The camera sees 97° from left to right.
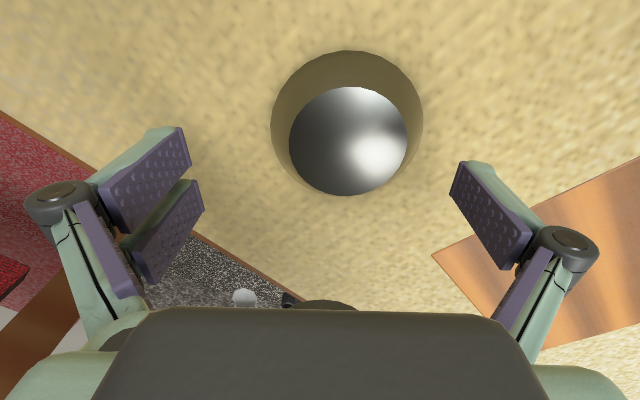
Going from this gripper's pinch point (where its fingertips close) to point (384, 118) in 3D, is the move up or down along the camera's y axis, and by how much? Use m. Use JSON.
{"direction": "up", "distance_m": 0.026}

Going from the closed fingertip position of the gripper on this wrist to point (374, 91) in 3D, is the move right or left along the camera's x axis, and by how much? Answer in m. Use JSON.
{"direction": "right", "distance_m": 0.023}

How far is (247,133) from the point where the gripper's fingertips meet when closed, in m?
0.058

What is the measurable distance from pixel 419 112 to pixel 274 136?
0.077m

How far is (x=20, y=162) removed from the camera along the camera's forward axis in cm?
44.2

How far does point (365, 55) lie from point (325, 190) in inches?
2.76

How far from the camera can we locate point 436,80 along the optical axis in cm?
14.2

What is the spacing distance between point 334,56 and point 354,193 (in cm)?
7.0

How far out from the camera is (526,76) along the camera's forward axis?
14.0 cm

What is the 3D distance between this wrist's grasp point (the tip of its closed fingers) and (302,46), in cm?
6.2

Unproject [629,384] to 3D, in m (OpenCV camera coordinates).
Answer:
(0.365, 0.217, 0.333)

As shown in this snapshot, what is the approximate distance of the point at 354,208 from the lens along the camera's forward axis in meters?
0.191

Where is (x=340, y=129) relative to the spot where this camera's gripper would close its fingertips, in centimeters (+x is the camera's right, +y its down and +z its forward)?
(0.8, -2.2, 0.2)

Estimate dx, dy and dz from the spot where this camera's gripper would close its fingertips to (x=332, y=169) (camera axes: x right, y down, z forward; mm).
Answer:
(5, -4, 15)

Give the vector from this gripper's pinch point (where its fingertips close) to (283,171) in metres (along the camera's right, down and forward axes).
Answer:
(-0.024, -0.006, 0.043)

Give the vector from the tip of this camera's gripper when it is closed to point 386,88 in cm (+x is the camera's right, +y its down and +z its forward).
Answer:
(2.9, -3.9, -0.2)

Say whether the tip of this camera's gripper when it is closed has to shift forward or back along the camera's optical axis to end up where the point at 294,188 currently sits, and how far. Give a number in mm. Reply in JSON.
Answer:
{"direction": "forward", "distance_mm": 50}

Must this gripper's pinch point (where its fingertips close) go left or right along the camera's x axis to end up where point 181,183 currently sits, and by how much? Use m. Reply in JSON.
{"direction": "left", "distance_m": 0.065}

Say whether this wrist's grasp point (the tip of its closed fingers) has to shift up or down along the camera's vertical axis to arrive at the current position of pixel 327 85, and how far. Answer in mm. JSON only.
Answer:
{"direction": "up", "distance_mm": 40}

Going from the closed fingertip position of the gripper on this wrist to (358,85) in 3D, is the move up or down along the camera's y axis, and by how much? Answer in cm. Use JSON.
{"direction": "up", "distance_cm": 3.9}
